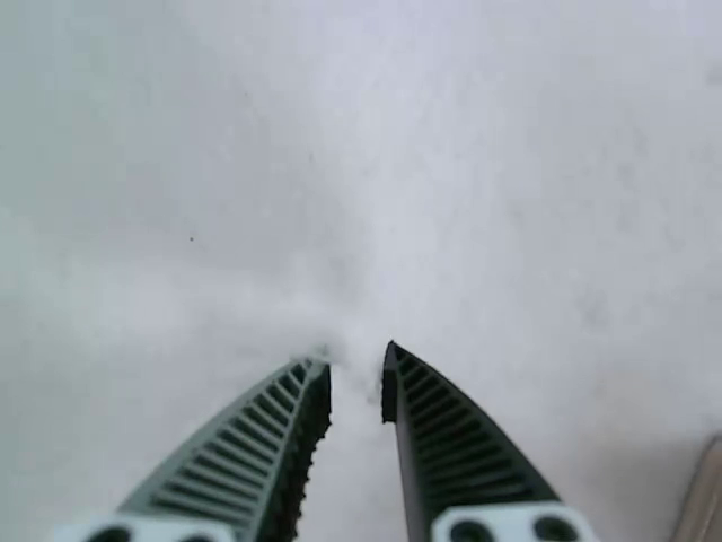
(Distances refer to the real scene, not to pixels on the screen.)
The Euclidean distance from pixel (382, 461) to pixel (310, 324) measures 2.2 inches.
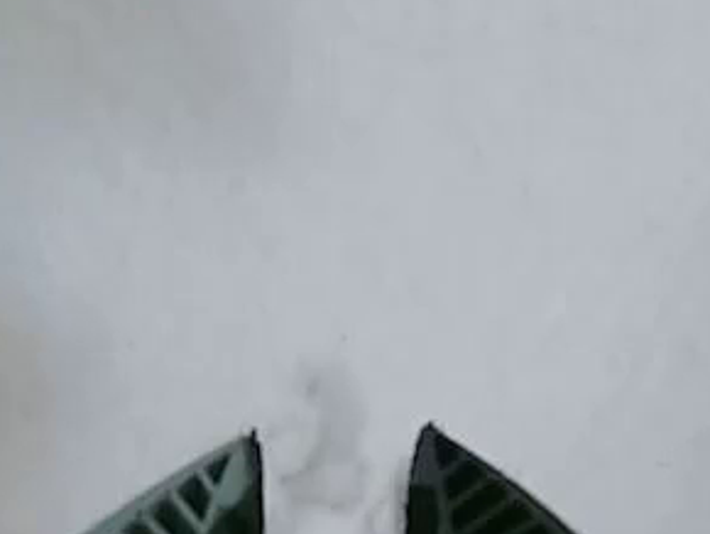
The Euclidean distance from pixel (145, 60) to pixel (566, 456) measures 3.9 inches.
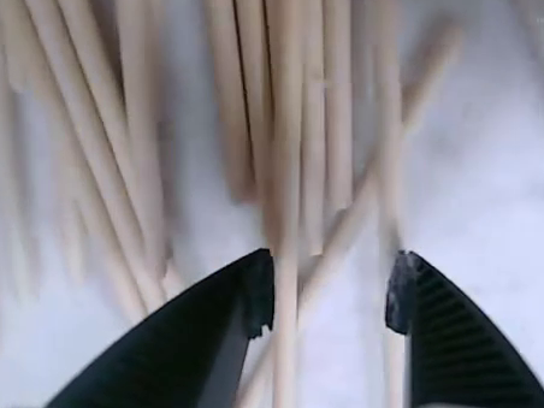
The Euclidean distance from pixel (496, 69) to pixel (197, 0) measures 2.7 inches.
